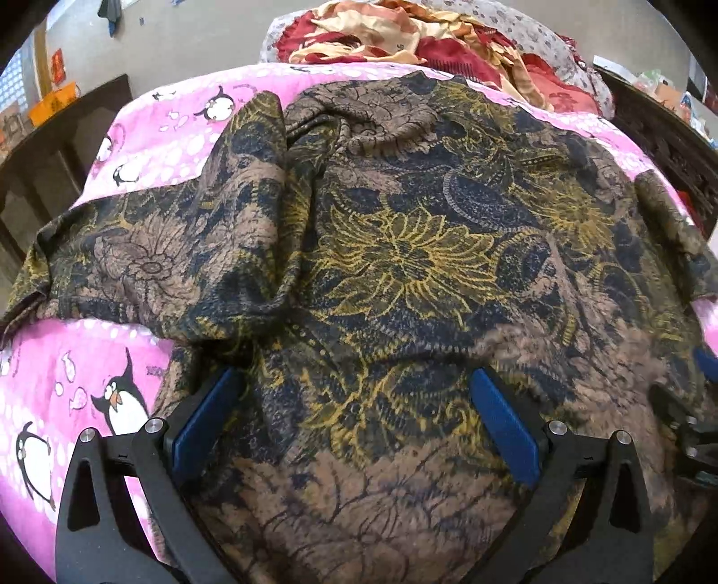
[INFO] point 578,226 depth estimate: 16 cm
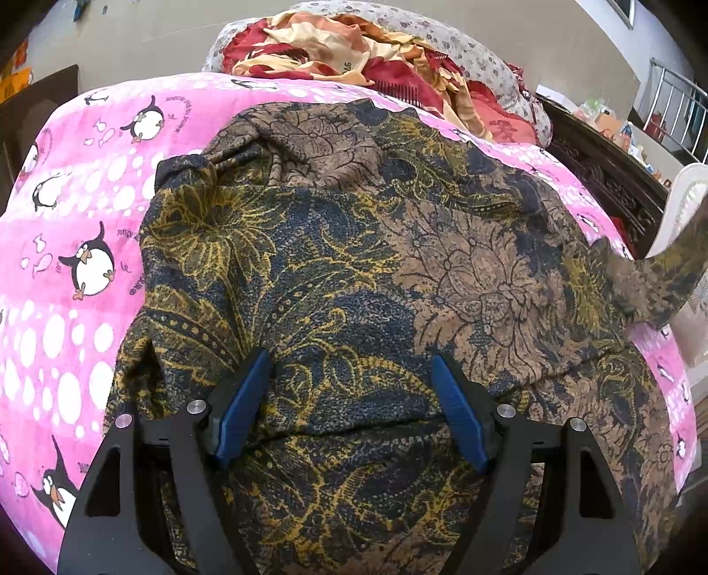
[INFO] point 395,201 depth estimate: 17 cm
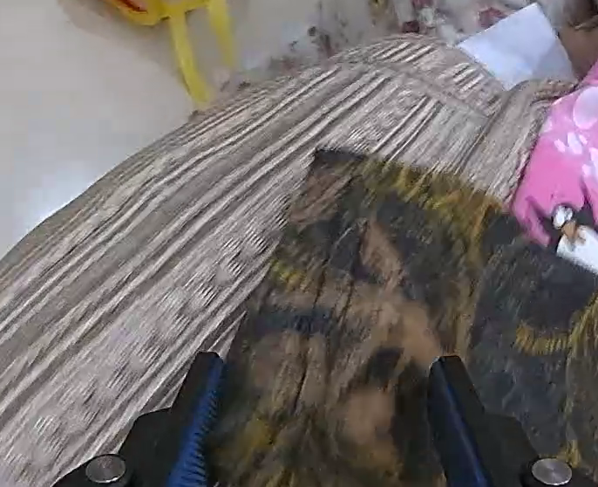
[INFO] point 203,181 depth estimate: 15 cm
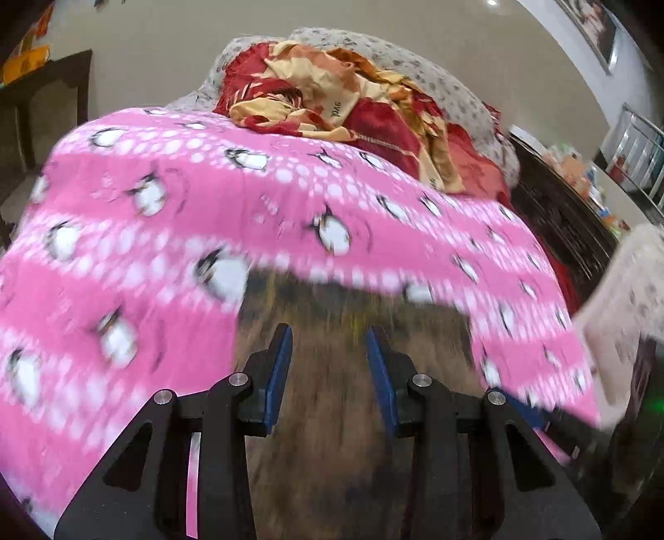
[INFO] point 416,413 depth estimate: 7 cm
